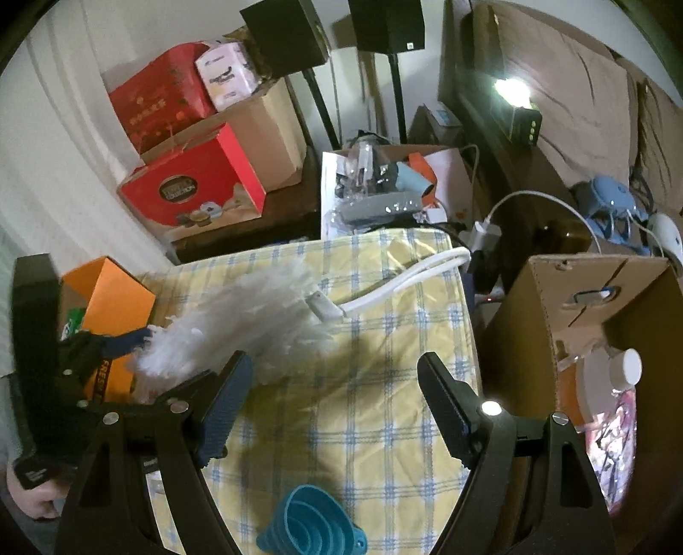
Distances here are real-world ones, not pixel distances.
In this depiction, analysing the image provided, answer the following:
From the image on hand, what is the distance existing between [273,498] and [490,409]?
18.3 centimetres

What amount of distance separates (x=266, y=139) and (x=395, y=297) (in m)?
0.51

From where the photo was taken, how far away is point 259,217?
2.011ft

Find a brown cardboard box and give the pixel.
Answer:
(598, 333)

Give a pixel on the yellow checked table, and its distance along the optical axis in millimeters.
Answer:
(350,410), 183 millimeters

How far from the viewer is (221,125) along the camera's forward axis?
0.46 metres

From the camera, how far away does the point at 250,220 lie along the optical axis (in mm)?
620

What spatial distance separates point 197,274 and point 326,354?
0.20 metres

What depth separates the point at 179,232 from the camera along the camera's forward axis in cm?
62.3

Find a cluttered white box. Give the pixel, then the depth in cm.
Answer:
(384, 188), 50.1 cm

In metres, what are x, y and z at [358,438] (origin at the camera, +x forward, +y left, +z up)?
(0.170, -0.018, -0.115)

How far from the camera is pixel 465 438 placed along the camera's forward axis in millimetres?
63

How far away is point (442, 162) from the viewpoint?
1.799 feet

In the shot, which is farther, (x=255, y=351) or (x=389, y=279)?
(x=389, y=279)

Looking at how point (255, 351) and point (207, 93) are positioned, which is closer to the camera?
point (255, 351)

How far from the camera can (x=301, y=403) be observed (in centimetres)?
19.4

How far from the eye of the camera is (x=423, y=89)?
2.282 ft

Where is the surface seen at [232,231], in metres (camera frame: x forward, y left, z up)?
(0.617, 0.256, 0.130)

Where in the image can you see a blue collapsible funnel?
(312, 530)

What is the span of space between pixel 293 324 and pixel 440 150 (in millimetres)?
593

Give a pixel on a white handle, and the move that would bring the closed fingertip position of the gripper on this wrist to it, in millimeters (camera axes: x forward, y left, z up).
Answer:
[410, 278], offset (103, -68, 41)

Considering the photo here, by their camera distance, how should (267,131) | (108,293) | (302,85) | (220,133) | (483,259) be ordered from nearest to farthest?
(108,293) < (483,259) < (220,133) < (267,131) < (302,85)
